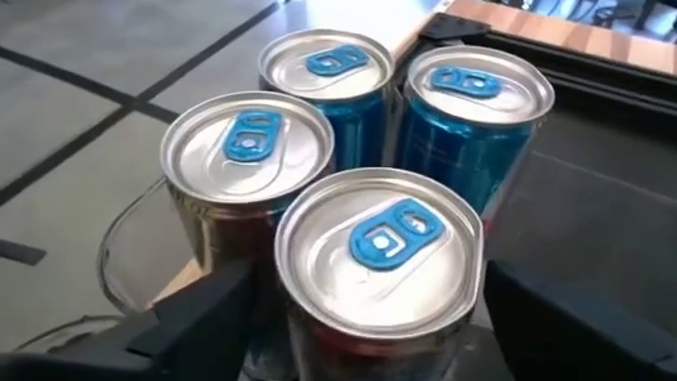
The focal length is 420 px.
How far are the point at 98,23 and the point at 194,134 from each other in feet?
8.636

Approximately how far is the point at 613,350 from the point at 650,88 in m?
0.429

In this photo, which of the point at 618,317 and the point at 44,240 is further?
the point at 44,240

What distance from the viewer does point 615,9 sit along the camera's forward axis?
1.978m

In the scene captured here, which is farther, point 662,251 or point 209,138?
point 662,251

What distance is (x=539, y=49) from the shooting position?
0.425 meters

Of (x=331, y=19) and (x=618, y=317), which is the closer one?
(x=618, y=317)

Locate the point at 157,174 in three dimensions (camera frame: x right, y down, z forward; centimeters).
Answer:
(-64.8, -5.7, 148.6)

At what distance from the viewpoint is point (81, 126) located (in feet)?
5.446

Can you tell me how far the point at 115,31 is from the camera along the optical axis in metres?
2.203

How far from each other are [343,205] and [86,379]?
0.076 meters

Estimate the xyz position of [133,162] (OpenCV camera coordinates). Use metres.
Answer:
(-0.753, -0.100, 1.519)

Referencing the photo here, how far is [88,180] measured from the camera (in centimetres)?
145.5

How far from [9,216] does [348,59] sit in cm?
160.7

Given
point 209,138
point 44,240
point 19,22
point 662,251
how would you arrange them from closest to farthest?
point 209,138 → point 662,251 → point 44,240 → point 19,22

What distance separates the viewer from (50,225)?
4.325 feet

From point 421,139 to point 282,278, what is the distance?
80mm

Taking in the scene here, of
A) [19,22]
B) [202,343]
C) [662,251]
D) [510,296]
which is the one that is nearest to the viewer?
[202,343]

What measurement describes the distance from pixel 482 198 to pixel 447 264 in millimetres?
66

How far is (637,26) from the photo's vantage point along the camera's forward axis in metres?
2.010

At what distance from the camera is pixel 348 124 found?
150mm

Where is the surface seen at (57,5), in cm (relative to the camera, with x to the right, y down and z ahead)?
(-162.3, -106.4, 240.8)

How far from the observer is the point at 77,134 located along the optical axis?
1629 mm
